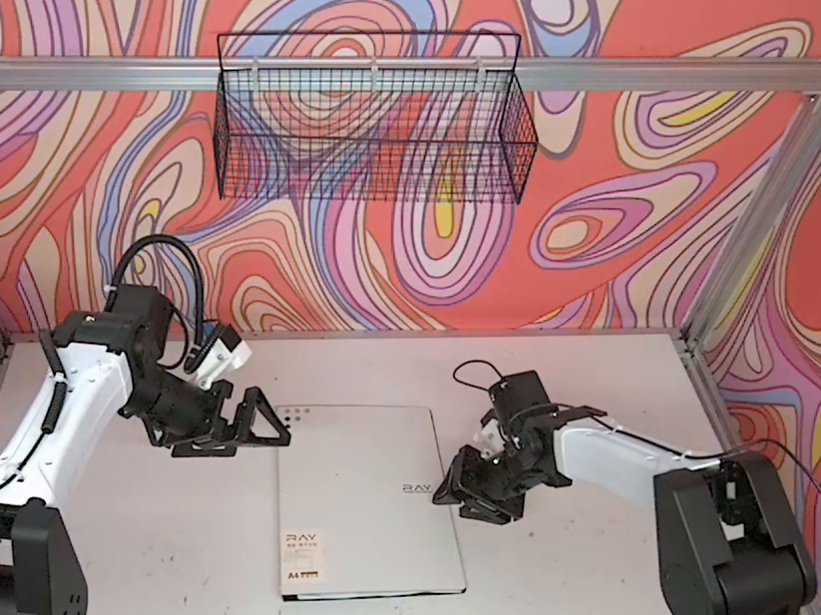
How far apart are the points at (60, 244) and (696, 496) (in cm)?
94.9
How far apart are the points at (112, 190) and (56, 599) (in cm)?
72.8
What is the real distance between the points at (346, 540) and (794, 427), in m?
0.657
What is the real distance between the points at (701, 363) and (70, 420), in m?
1.116
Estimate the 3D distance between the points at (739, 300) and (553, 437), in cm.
64.2
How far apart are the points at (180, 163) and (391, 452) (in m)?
0.515
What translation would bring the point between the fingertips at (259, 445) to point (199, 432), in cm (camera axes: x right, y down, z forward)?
-5.7, -1.8, -8.6
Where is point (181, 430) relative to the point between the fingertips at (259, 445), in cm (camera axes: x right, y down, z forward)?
-7.7, -2.0, -8.2
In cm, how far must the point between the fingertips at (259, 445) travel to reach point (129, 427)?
18.5
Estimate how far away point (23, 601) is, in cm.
50.9
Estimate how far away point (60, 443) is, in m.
0.557
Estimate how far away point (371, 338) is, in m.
1.270
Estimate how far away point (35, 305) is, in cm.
122.1
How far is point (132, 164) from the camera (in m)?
1.042
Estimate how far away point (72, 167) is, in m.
1.040
